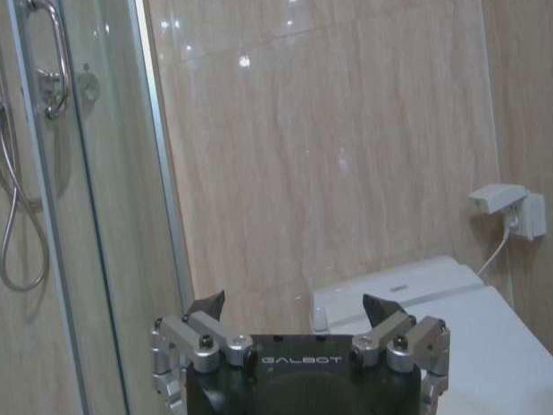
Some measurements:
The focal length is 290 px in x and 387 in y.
i need the depth for the spot at <32, 92>
Roughly is fine. Use a full sentence. In this image, the depth of the spot at <32, 92> is roughly 515 mm.
please estimate depth for the spot at <173, 279>
Roughly is fine. Tell me briefly. The spot at <173, 279> is at a depth of 937 mm.
Find the real distance, not the image one, between the spot at <519, 270> and the spot at <396, 122>. Roughly is fine. Use a full sentence. The straight-line distance between the spot at <519, 270> and the spot at <396, 122> is 550 mm.
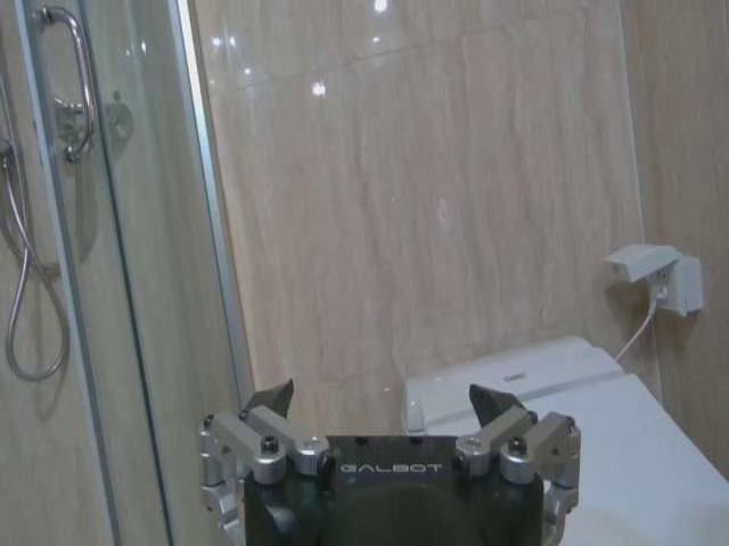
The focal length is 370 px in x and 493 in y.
i need the depth for the spot at <350, 234>
Roughly is fine. Use a full sentence. In this image, the depth of the spot at <350, 234> is roughly 970 mm.
please estimate depth for the spot at <589, 248>
Roughly is fine. Tell me briefly. The spot at <589, 248> is at a depth of 978 mm.
Find the real distance, not the image one, between the spot at <350, 234> and the spot at <589, 248>. Roughly is fine. Use a full sentence. The straight-line distance between the spot at <350, 234> and the spot at <589, 248> is 638 mm.
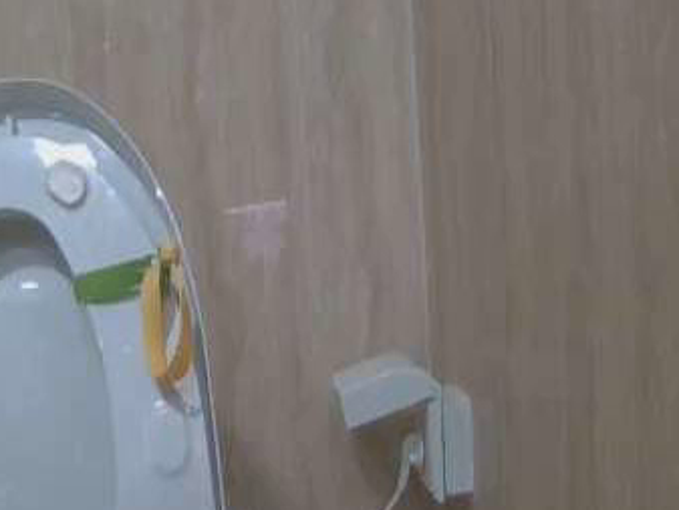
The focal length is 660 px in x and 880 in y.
i need the depth for the spot at <140, 101>
Roughly is fine. Use a full sentence. In this image, the depth of the spot at <140, 101> is roughly 891 mm.
please estimate depth for the spot at <154, 184>
Roughly is fine. Tell me briefly. The spot at <154, 184> is at a depth of 602 mm.
Find the real distance, not the image one, between the spot at <154, 184> and the spot at <480, 263>. Roughly is fine. Use a full sentence. The straight-line distance between the spot at <154, 184> and the spot at <480, 263> is 372 mm.
